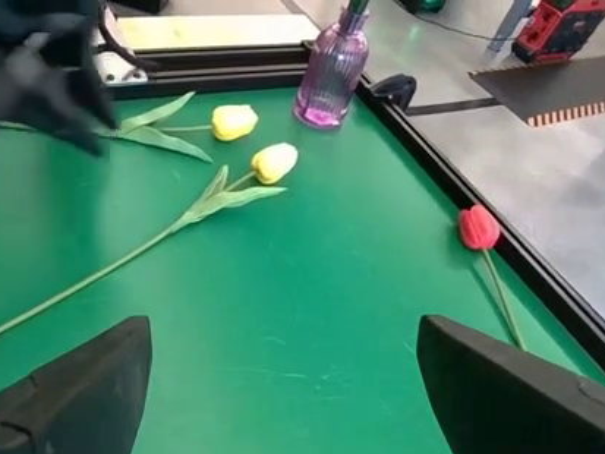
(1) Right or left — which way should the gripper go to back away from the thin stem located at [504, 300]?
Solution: Left.
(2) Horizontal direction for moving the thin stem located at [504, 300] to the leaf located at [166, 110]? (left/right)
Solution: Left.
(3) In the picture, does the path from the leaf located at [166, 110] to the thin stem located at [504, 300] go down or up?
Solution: Down.
